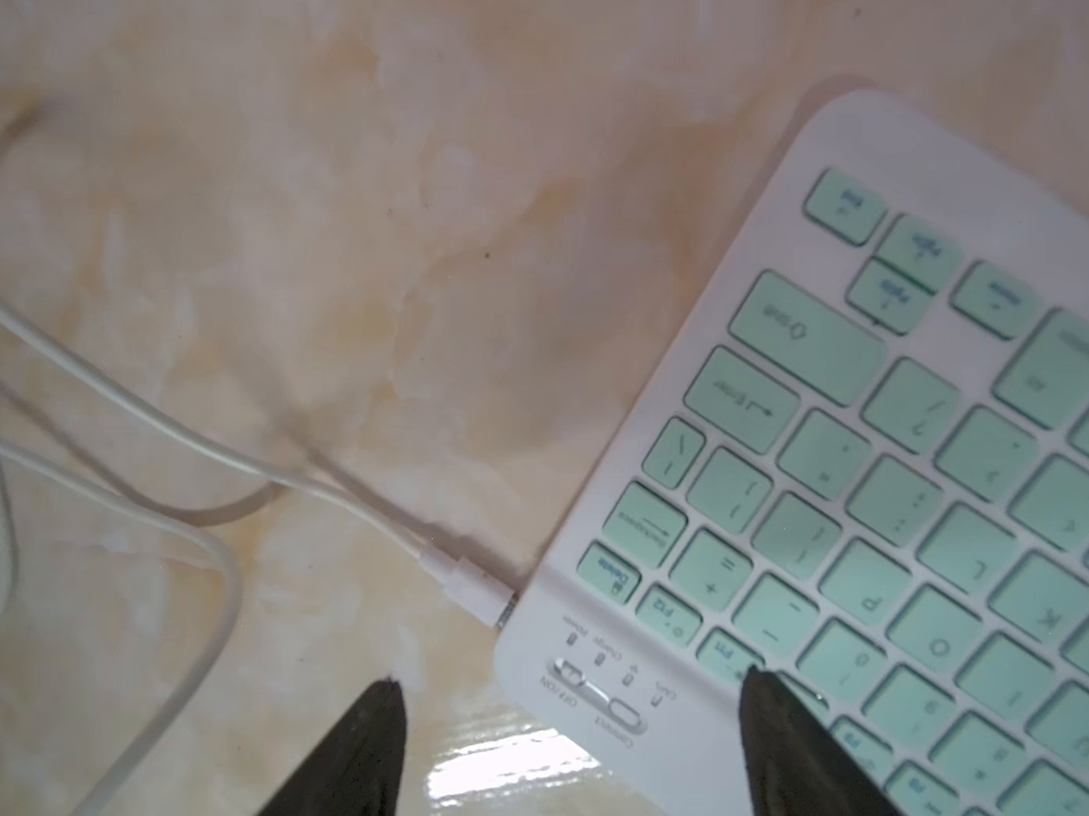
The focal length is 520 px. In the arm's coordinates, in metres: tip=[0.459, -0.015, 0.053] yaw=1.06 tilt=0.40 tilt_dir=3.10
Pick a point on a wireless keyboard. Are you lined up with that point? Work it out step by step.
Wireless keyboard: pixel (974, 532)
Going straight down, the gripper lands at: (600, 613)
Error right in the picture ~ 0.081 m
Error up in the picture ~ 0.025 m
Picture right, in the arm's axes = (cos(yaw), sin(yaw)) = (cos(1.06), sin(1.06)) = (0.489, 0.872)
Picture up, in the arm's axes = (-sin(yaw), cos(yaw)) = (-0.872, 0.489)
Move = error right * picture right + error up * picture up = 0.081 * (0.489, 0.872) + 0.025 * (-0.872, 0.489) = (0.018, 0.083) m
New position = tip + move = (0.459, -0.015) + (0.018, 0.083) = (0.477, 0.068) m
Length of the move = sqrt(0.018**2 + 0.083**2) = 0.085 m
Lined up (within 0.02 m)? 0.085 >= 0.02, so no
